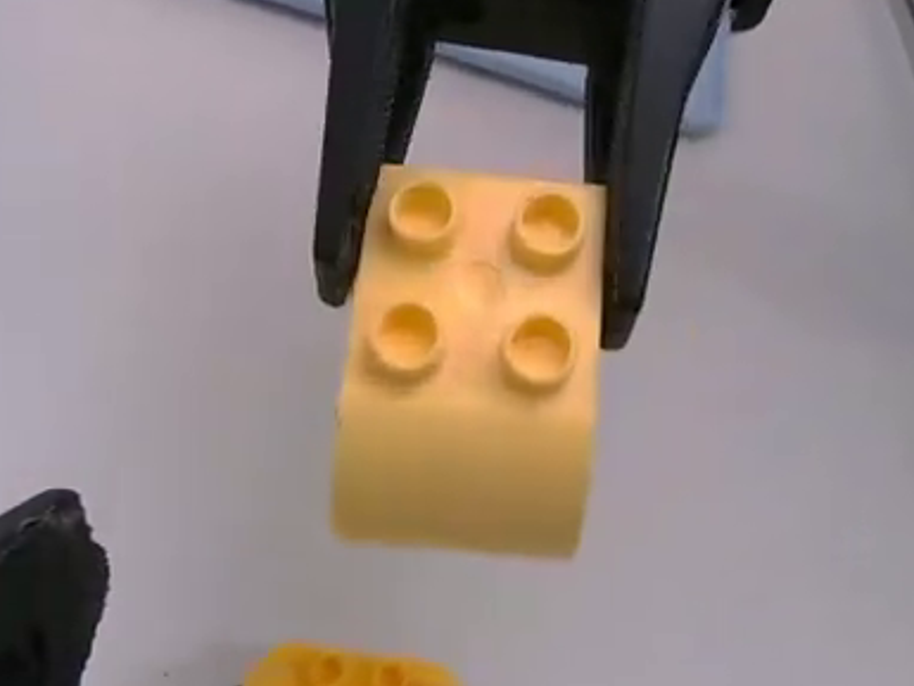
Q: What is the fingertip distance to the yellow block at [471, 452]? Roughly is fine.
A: 2 cm
